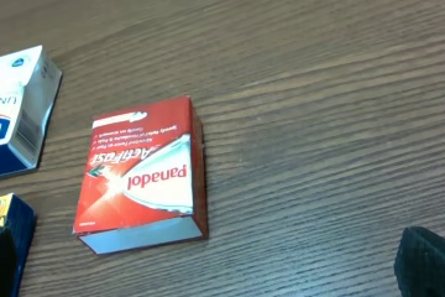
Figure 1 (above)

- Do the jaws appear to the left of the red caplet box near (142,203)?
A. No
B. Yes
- A
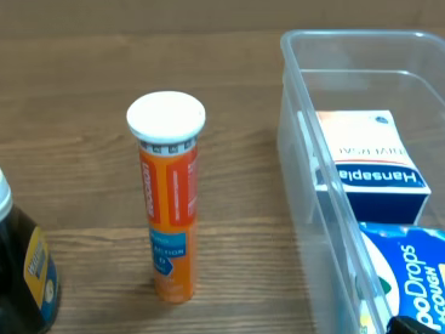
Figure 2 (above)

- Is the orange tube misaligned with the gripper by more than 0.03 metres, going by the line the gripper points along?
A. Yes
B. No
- B
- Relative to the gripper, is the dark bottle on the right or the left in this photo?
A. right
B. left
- B
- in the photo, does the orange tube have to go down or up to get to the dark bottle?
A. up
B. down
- B
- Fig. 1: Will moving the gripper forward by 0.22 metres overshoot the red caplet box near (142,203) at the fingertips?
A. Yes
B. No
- A
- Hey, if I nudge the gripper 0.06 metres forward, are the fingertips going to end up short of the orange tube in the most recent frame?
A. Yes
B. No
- A
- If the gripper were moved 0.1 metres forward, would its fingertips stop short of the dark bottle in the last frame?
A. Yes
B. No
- B
